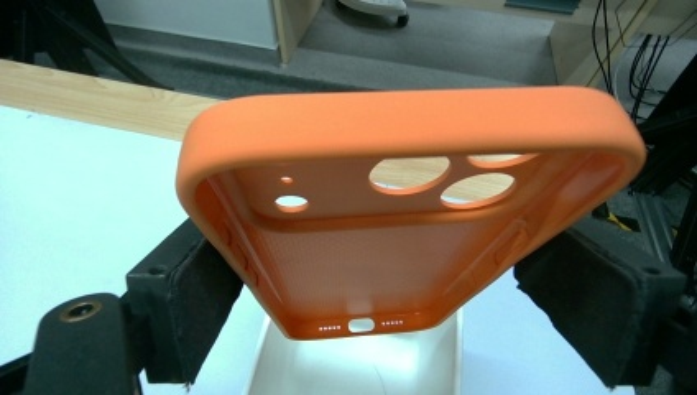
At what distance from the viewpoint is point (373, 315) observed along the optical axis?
6.93 inches

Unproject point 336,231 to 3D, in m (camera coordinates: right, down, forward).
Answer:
(-0.003, 0.007, 0.078)

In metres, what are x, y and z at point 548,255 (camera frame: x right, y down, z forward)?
(0.047, 0.014, 0.084)

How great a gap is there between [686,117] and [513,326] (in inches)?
39.81

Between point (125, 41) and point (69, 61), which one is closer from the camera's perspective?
point (69, 61)

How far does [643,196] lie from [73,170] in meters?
1.459

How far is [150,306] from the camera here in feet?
0.212

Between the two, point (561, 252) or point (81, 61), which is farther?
point (81, 61)

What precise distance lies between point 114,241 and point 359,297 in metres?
0.264

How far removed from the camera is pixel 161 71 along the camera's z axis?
1.463m

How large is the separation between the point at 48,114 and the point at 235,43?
1192 mm

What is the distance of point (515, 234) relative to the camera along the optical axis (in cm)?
8.2

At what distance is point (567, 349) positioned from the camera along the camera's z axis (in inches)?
10.01

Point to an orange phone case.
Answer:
(395,204)

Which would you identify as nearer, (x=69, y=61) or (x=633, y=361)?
(x=633, y=361)

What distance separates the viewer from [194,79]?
1.435m

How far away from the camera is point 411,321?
0.177 m

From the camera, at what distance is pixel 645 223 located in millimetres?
1082
